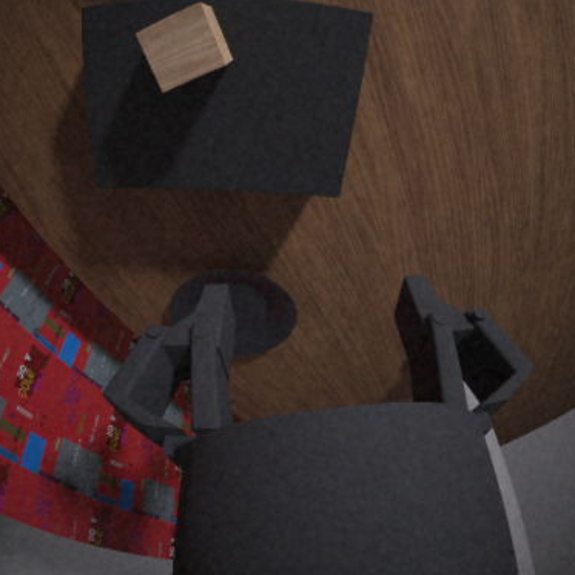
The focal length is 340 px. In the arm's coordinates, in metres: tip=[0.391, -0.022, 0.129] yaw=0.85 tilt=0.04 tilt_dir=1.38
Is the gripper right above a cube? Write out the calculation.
Cube: at (184, 47)
Spot straight below the gripper: (291, 160)
Error right in the picture ≈ -0.056 m
Error up in the picture ≈ 0.085 m
Picture right, in the arm's axes = (cos(yaw), sin(yaw)) = (cos(0.85), sin(0.85)) = (0.660, 0.751)
Picture up, in the arm's axes = (-sin(yaw), cos(yaw)) = (-0.751, 0.660)
Move = error right × picture right + error up × picture up = -0.056 × (0.660, 0.751) + 0.085 × (-0.751, 0.660) = (-0.101, 0.014) m
Goal = tip + move = (0.391, -0.022) + (-0.101, 0.014) = (0.290, -0.008) m
Distance to move = √((-0.101)² + 0.014²) = 0.102 m
Lined up (within 0.02 m)? 0.102 ≥ 0.02, so no
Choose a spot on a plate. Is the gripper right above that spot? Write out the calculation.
Plate: at (252, 307)
Spot straight below the gripper: (291, 160)
Error right in the picture ≈ -0.047 m
Error up in the picture ≈ -0.201 m
Picture right, in the arm's axes = (cos(yaw), sin(yaw)) = (cos(0.85), sin(0.85)) = (0.660, 0.751)
Picture up, in the arm's axes = (-sin(yaw), cos(yaw)) = (-0.751, 0.660)
Move = error right × picture right + error up × picture up = -0.047 × (0.660, 0.751) + (-0.201) × (-0.751, 0.660) = (0.120, -0.168) m
Goal = tip + move = (0.391, -0.022) + (0.120, -0.168) = (0.511, -0.190) m
Distance to move = √(0.120² + (-0.168)²) = 0.206 m
Lined up (within 0.02 m)? 0.206 ≥ 0.02, so no
